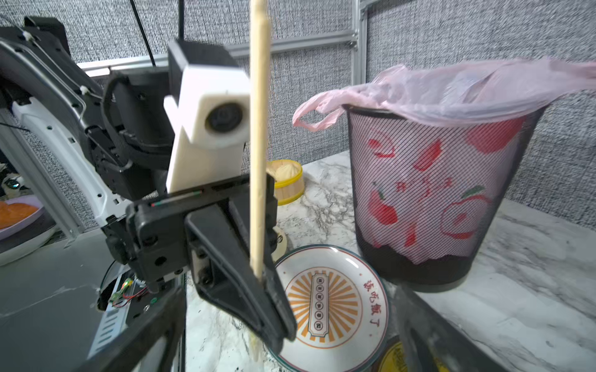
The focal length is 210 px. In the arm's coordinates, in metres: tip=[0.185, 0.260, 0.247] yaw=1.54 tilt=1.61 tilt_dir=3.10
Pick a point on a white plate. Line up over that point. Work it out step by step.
White plate: pixel (340, 307)
Going straight down, the gripper lands at: (296, 323)
Gap right in the image: about 0.045 m
Gap up in the image: about 0.152 m
Image right, in the arm's axes = (cos(yaw), sin(yaw)) = (cos(1.54), sin(1.54)) = (0.031, 1.000)
Image up, in the arm's axes = (-sin(yaw), cos(yaw)) = (-1.000, 0.031)
Move = gap right * image right + gap up * image up = 0.045 * (0.031, 1.000) + 0.152 * (-1.000, 0.031) = (-0.151, 0.050) m
New position = tip + move = (0.185, 0.260) + (-0.151, 0.050) = (0.034, 0.310) m
Length of the move = sqrt((-0.151)^2 + 0.050^2) = 0.159 m
Lined up before moving (within 0.02 m)? 0.159 >= 0.02, so no
